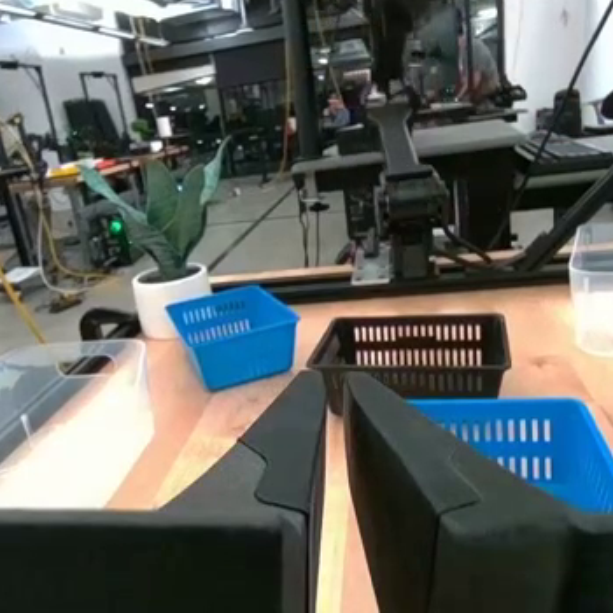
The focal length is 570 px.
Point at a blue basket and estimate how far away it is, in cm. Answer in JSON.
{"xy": [228, 342], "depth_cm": 53.3}
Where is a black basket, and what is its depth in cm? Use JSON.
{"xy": [457, 351], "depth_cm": 51.4}
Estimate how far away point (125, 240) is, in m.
5.035
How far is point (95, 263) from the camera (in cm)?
495.9
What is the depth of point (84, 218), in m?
4.954
